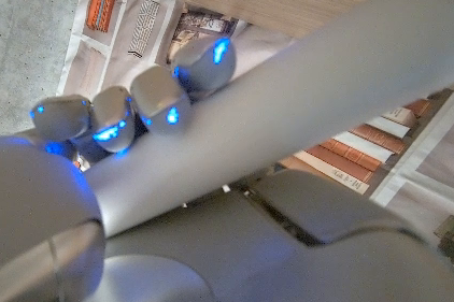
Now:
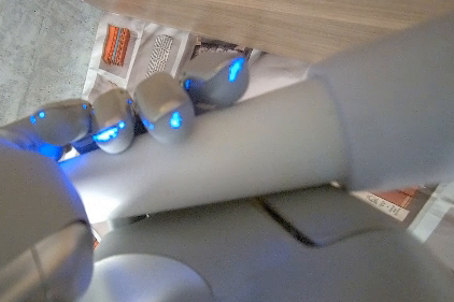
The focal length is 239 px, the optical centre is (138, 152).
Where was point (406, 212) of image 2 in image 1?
[366, 186]
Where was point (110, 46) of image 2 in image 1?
[94, 10]
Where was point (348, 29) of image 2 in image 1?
[329, 2]
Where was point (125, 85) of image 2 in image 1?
[109, 54]
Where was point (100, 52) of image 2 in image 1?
[84, 16]
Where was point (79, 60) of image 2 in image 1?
[61, 24]
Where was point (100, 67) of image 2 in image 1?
[84, 32]
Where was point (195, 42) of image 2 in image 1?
[181, 9]
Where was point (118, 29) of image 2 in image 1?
out of view
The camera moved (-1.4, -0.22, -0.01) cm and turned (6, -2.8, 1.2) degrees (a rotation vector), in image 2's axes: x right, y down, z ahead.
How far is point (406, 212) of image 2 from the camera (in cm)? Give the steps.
In image 1: (366, 186)
Lens distortion: small, but non-square pixels can throw off triangulation
Estimated depth ≈ 32.9 cm
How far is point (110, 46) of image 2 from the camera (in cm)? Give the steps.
In image 1: (94, 10)
Lens distortion: small, but non-square pixels can throw off triangulation
Estimated depth ≈ 83.0 cm
